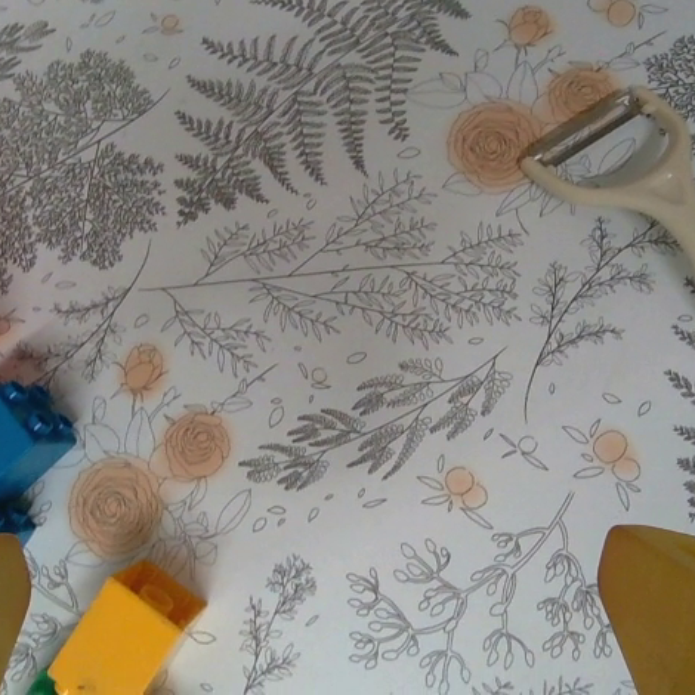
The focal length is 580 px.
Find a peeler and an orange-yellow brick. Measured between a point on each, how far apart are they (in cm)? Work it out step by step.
Peeler: at (663, 192), depth ≈ 21.0 cm
Orange-yellow brick: at (120, 643), depth ≈ 19.2 cm
Difference across the image ≈ 24.9 cm
Depth difference = 21.0 - 19.2 = 1.8 cm
Straight-line distance = sqrt(difference across the image^2 + depth difference^2) = sqrt(24.9^2 + 1.8^2) = 25.0 cm
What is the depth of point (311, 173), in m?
0.248
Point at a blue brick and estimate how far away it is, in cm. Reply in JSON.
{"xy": [2, 439], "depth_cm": 20.8}
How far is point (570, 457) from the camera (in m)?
0.217
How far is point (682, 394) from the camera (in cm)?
21.7
